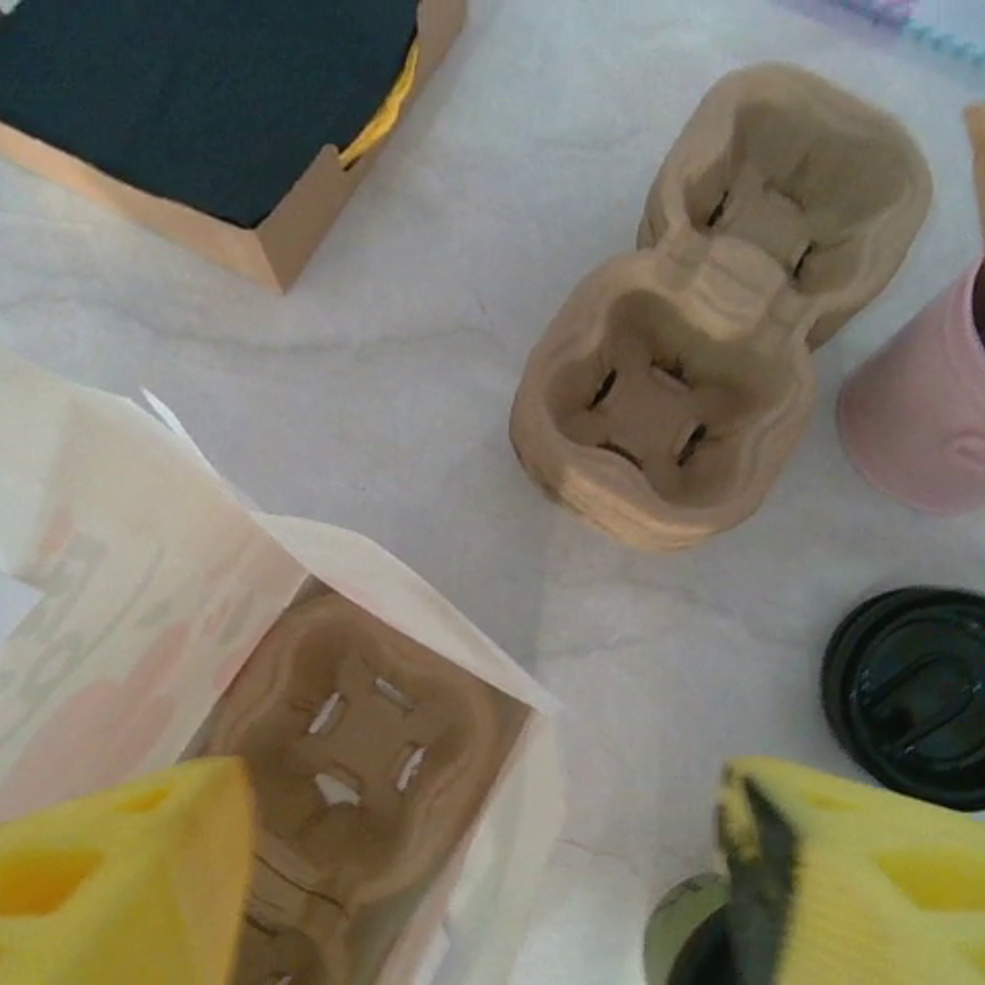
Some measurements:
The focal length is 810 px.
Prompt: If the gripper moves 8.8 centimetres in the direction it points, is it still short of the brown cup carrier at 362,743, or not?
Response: yes

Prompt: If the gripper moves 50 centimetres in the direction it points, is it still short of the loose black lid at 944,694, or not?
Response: no

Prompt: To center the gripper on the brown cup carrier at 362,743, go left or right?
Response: left

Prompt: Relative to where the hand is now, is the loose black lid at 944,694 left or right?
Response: right

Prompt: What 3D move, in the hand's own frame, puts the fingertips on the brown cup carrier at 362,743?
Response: left by 5.1 centimetres, down by 18.8 centimetres, forward by 20.7 centimetres

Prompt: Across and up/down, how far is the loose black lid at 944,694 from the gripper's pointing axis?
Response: right by 20.0 centimetres, down by 15.5 centimetres

